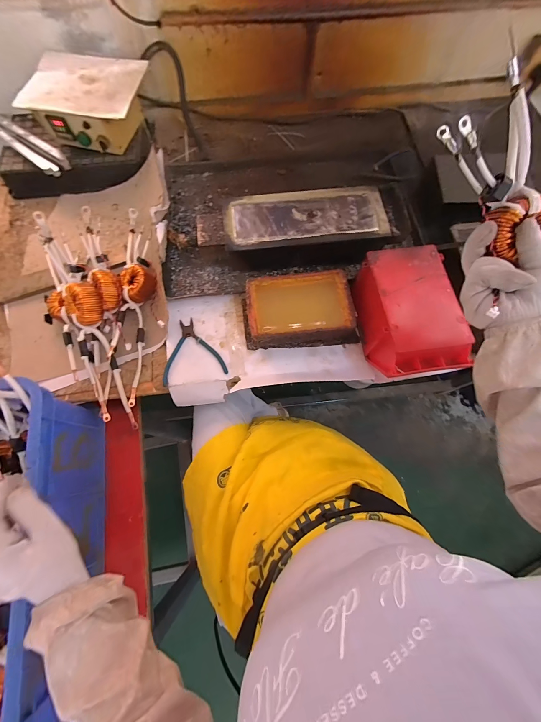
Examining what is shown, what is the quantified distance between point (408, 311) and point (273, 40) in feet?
2.533

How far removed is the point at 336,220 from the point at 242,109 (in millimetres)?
524

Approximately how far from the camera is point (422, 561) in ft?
0.742

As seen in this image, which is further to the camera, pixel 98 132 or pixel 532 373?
pixel 98 132

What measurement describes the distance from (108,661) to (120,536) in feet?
0.912

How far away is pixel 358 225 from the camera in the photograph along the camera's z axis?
592mm

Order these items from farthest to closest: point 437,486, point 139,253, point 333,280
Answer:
point 437,486 > point 139,253 > point 333,280

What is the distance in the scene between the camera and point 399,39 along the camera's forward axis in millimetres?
775

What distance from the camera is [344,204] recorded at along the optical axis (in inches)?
23.68

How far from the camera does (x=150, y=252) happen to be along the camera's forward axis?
64.5 cm

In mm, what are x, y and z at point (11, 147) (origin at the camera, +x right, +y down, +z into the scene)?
(-607, -502, 664)

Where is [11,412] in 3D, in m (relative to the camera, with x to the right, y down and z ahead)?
(-0.414, 0.082, 0.453)

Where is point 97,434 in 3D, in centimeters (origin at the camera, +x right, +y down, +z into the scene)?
(-34.5, 14.7, 56.5)

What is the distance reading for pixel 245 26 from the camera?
0.673 metres

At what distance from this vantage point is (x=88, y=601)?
0.970ft

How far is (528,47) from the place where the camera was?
0.773 metres

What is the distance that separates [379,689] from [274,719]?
7.2cm

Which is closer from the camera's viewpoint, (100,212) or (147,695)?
(147,695)

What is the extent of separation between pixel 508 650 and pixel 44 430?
0.553 m

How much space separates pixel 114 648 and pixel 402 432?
124.3cm

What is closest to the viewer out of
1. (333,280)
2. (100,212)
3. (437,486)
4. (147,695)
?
(147,695)

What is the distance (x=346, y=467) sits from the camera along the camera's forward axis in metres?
0.463

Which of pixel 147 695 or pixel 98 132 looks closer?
pixel 147 695
